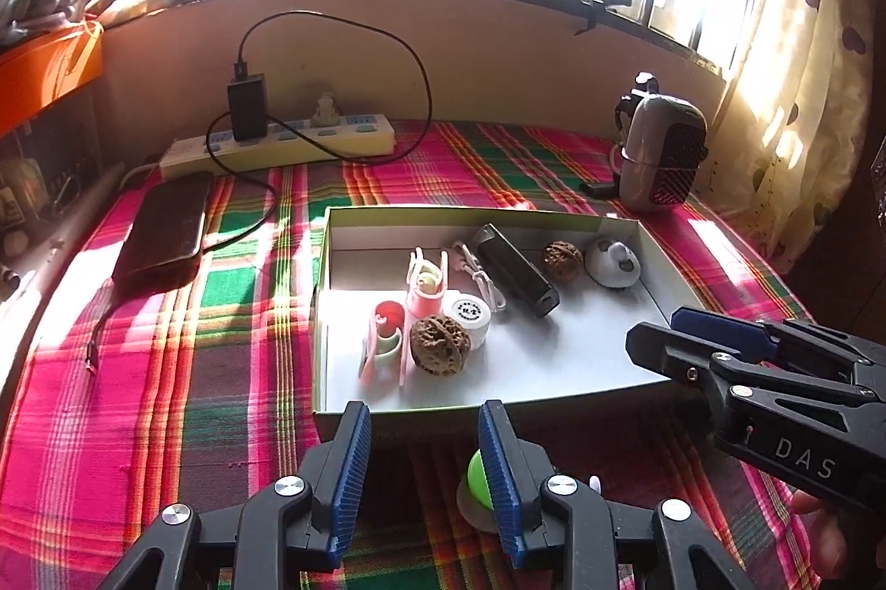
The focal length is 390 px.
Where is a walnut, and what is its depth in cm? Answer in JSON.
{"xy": [438, 341], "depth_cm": 17.9}
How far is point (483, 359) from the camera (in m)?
0.209
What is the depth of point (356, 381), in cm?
19.0
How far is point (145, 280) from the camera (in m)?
0.221
